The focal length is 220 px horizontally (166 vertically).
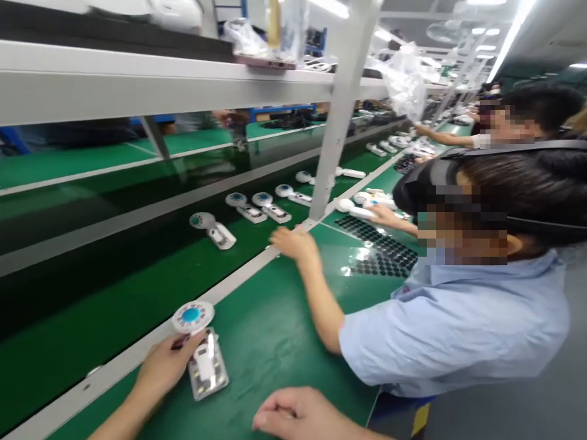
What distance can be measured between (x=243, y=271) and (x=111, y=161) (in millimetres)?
1558

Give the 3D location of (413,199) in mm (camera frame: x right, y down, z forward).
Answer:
(173, -39, 295)

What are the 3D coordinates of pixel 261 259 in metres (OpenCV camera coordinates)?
(-0.083, 0.139, 0.604)

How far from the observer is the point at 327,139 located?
1.592 ft

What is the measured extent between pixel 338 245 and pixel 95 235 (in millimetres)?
723

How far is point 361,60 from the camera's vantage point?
0.346 metres

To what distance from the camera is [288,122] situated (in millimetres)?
1752

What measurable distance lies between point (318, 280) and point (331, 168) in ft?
1.174

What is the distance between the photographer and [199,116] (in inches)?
58.58

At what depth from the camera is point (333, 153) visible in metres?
0.513

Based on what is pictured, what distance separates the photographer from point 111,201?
1244mm

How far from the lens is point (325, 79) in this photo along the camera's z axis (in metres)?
0.373

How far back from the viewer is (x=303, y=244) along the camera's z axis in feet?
1.656

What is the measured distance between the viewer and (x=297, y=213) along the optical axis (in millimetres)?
849

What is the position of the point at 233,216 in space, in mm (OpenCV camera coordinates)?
(-229, -20, 878)
